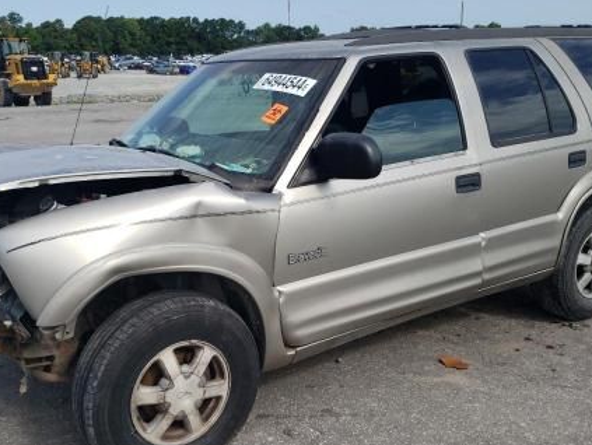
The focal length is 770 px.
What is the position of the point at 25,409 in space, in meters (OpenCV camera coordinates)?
(-1.33, 0.92, 3.75)

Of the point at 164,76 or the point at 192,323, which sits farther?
the point at 164,76

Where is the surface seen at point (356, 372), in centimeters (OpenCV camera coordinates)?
(32, 81, 415)

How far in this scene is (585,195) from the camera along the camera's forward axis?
4592mm

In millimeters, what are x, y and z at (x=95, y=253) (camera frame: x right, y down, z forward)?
(-744, 117, 2852)

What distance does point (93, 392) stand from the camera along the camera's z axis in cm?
288

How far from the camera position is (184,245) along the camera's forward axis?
3.06m

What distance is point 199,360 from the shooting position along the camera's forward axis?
3.12 metres

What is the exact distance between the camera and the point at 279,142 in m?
3.52

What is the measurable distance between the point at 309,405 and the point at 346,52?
68.1 inches

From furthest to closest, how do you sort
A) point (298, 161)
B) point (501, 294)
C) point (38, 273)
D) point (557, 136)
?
point (501, 294) > point (557, 136) > point (298, 161) > point (38, 273)

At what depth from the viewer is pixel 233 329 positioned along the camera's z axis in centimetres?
316

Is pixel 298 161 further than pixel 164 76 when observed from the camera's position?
No

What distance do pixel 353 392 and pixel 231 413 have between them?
0.86 metres

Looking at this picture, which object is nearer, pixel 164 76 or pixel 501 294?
pixel 501 294

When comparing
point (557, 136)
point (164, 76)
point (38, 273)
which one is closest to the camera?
point (38, 273)

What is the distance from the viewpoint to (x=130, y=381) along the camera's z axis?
2938 mm

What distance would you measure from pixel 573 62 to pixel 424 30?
935mm

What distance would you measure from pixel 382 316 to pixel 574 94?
192cm

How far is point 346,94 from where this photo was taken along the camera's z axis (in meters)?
3.65

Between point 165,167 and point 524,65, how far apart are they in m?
2.34

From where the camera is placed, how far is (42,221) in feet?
9.37

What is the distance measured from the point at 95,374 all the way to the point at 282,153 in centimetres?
127
